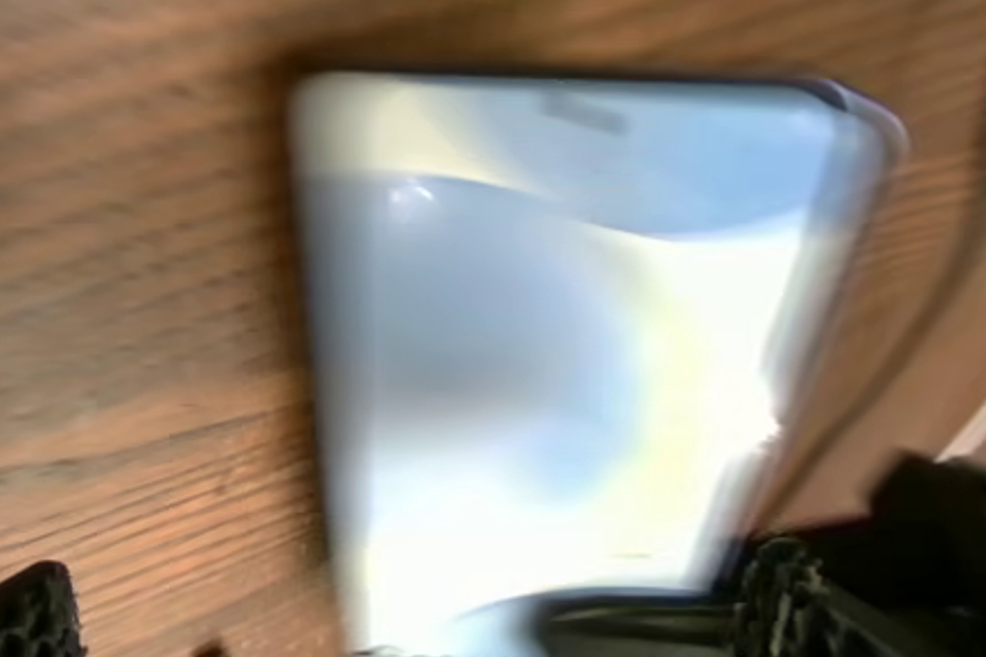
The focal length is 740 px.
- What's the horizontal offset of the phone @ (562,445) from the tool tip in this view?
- 1.4 inches right.
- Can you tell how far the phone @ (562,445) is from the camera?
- 5.8 inches.
